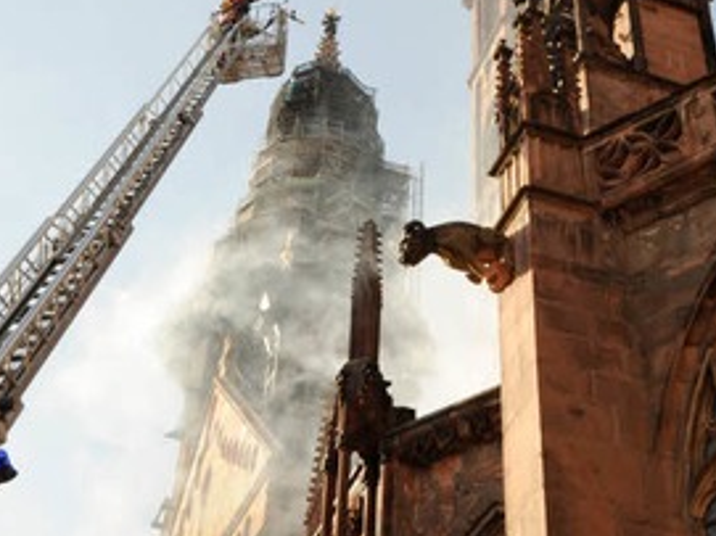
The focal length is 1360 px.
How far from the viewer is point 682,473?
8207 millimetres

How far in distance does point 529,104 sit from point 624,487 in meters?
3.31

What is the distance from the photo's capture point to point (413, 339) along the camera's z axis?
35.4 m

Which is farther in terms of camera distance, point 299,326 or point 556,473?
point 299,326

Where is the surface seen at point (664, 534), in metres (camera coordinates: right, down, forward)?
(1.78, 1.55, 7.97)

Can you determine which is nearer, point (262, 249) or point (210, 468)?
point (210, 468)

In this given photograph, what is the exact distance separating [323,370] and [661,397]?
67.3ft

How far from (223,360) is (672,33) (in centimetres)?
1879

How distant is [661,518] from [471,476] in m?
4.34

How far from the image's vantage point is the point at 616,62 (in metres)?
11.7

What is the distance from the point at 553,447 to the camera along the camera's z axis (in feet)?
26.6

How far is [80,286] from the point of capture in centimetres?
1332

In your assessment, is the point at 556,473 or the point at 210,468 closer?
the point at 556,473

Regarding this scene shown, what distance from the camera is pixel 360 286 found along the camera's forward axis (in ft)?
49.4

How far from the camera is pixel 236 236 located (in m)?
39.7

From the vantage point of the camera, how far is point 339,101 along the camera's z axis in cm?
4373

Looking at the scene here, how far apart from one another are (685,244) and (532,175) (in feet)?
4.14

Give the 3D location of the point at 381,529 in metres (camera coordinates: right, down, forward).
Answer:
(0.21, 2.35, 12.22)

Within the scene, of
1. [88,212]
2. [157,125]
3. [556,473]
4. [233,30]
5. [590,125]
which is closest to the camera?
[556,473]

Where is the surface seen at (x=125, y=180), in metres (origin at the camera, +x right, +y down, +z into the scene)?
(-2.67, -1.00, 15.49)

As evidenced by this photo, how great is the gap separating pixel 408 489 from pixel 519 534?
4.43m

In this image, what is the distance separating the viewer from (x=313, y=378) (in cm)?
2803

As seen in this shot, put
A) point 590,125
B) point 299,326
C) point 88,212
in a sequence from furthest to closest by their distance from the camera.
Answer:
point 299,326 → point 88,212 → point 590,125
